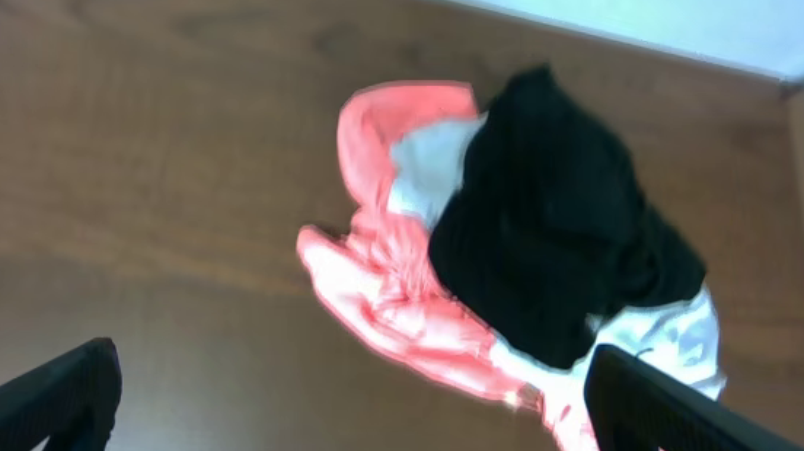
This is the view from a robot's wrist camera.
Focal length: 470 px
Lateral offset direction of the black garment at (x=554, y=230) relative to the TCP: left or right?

right

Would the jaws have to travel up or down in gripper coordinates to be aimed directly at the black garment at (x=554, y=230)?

down

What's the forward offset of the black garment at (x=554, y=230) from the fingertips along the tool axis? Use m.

0.254 meters

